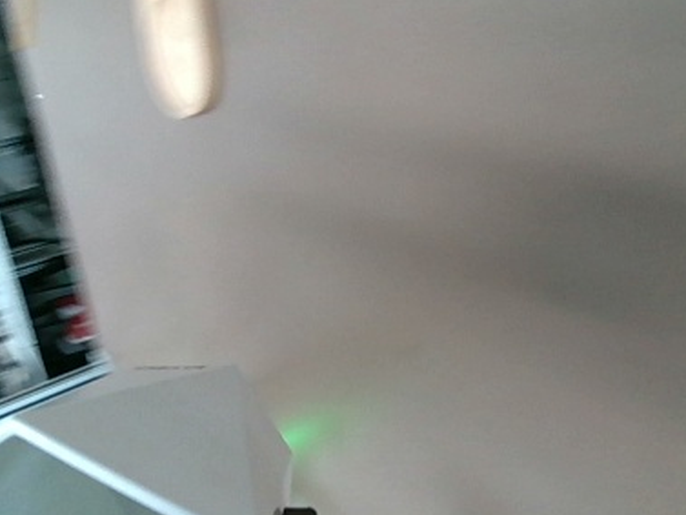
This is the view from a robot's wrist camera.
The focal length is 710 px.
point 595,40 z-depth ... 15.5 inches
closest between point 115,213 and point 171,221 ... point 171,221
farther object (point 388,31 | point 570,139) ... point 388,31
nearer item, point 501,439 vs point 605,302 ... point 605,302
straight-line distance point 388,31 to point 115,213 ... 31.9 inches
